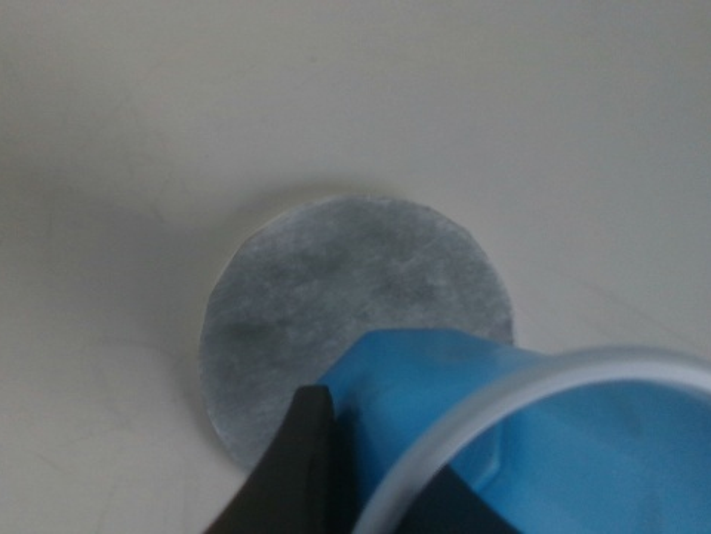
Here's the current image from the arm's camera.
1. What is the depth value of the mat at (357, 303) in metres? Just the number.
0.18
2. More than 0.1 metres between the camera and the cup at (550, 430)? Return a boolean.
True
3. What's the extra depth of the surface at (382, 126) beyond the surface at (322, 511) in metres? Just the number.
0.11
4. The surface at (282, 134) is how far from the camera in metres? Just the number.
0.19
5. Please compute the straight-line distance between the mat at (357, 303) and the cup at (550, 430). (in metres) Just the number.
0.06
